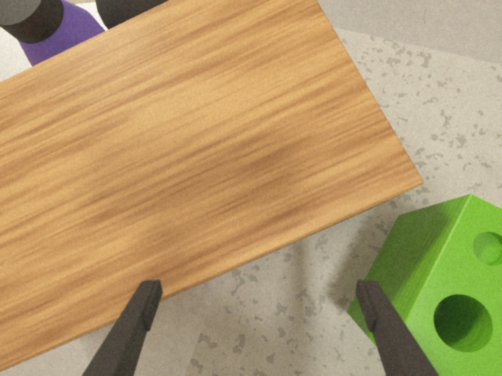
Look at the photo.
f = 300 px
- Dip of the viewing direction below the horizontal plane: 77 degrees
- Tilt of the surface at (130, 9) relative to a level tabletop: 49 degrees
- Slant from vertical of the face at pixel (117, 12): 40 degrees
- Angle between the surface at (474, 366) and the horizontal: 0 degrees
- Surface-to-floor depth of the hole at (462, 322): 3.1 centimeters
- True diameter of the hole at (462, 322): 1.9 centimeters
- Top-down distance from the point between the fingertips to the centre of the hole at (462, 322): 7.2 centimeters
